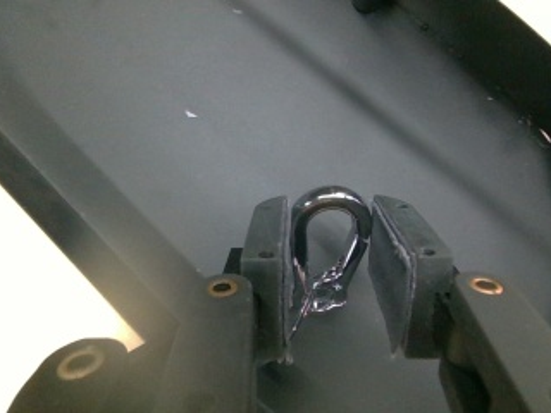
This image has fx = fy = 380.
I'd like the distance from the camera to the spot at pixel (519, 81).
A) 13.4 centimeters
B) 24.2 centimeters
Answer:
A
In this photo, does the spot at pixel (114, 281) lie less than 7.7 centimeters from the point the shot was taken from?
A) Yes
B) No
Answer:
B
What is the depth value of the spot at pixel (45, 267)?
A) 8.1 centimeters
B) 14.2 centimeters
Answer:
B
